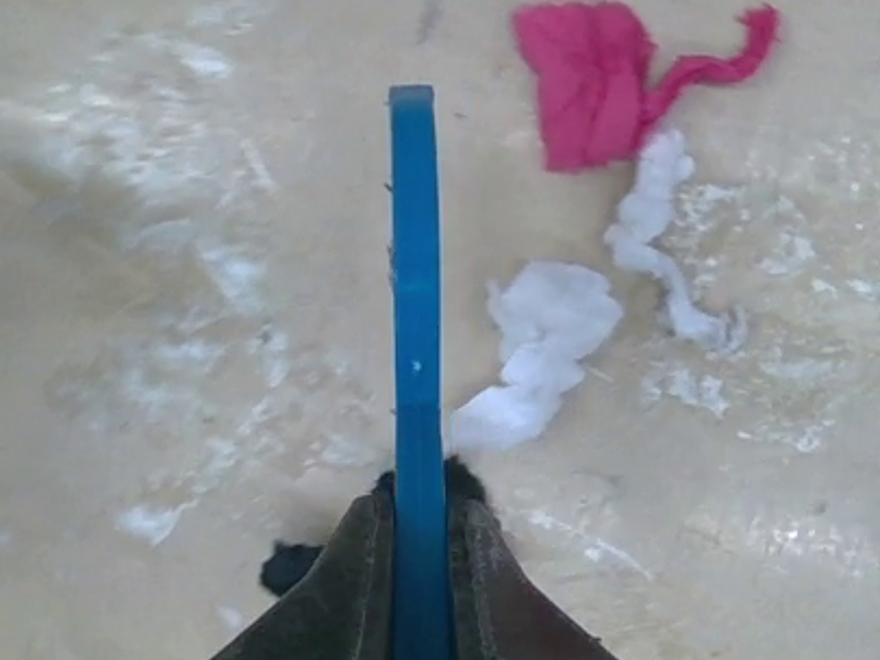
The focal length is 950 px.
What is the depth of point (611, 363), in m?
0.32
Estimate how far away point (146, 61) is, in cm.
32.2
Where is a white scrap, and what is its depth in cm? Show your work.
Pixel: (552, 309)
Opposite edges: (512, 446), (566, 263)
Size in pixels = √((566 − 512)² + (446 − 263)²) = 191 px
Real size ≈ 6.6 cm
Distance from the camera = focal length × real size ÷ size in pixels = 950 × 6.6 ÷ 191 = 32.8 cm
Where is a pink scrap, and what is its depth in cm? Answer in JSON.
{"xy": [585, 42], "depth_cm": 28.5}
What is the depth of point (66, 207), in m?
0.34
